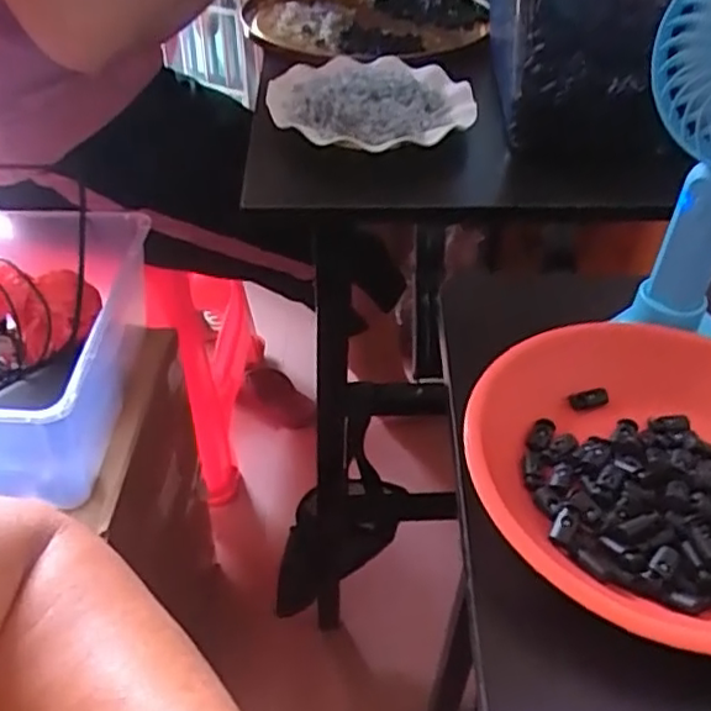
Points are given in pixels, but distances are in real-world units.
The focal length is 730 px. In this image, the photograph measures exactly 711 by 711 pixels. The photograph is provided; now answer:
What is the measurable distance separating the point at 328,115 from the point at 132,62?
0.870 feet

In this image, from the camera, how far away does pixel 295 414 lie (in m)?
1.430

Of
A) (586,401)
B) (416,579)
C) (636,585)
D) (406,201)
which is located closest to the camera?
(636,585)

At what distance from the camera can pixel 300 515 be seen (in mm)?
930

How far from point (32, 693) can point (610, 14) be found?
2.090 feet

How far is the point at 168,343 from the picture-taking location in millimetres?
839

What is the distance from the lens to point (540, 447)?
0.377 metres

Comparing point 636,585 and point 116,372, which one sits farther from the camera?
point 116,372

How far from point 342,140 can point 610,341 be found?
0.302 metres

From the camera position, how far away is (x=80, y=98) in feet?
2.796

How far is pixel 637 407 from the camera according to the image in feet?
1.337

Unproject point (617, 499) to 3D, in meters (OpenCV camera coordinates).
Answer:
(0.124, 0.068, 0.345)

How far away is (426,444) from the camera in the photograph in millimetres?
1340

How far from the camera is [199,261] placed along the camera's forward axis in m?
0.984

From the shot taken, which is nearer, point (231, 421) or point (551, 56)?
point (551, 56)

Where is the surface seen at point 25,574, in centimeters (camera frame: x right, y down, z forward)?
(-13.0, 8.6, 28.8)

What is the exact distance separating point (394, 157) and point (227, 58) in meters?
1.299

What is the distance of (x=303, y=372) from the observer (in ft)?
5.226

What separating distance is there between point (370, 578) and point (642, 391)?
0.757 m

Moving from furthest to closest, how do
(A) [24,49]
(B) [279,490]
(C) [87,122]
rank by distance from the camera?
(B) [279,490]
(C) [87,122]
(A) [24,49]

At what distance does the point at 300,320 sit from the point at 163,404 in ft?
2.168

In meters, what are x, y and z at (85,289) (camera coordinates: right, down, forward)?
(-0.298, -0.073, 0.810)

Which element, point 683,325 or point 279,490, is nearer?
point 683,325
